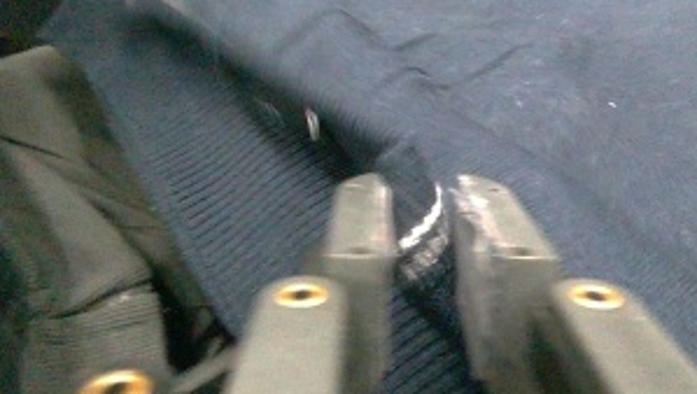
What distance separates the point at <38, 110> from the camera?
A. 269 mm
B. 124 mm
A
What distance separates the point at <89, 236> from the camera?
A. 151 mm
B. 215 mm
B
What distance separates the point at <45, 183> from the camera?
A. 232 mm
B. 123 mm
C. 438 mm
A
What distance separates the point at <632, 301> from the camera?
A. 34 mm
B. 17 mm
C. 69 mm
C
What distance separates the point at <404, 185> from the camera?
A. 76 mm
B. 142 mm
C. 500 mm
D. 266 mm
B
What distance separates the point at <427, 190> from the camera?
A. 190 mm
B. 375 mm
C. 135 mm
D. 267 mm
C
